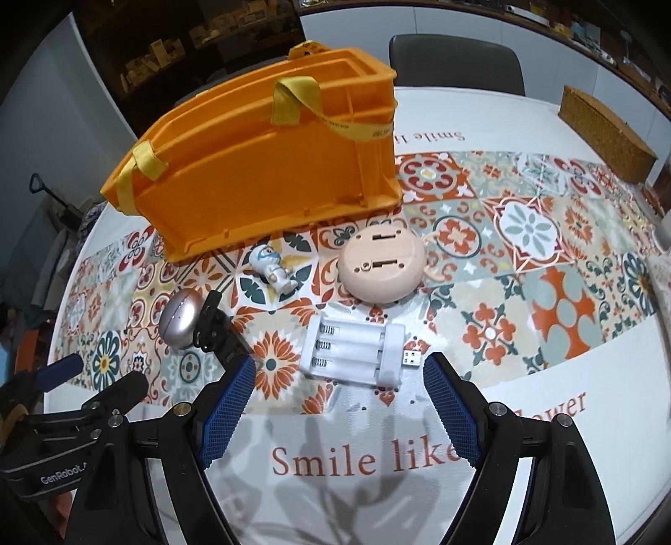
the orange crate seen at (260, 176) depth ... 207 mm
depth reading for the point at (219, 442) ... 72 mm
the point at (388, 101) range from camera ... 153 mm
